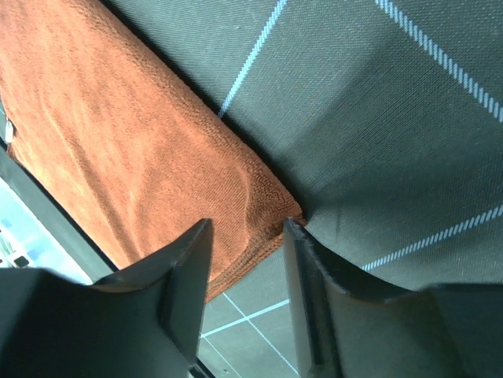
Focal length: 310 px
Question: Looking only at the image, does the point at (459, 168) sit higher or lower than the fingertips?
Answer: higher

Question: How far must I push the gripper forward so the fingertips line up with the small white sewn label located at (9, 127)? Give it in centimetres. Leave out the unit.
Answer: 19

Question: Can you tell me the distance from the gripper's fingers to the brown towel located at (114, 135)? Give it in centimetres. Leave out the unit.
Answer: 13

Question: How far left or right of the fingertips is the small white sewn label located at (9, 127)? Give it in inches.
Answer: 11 to the left

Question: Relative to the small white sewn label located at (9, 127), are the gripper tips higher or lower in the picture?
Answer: lower

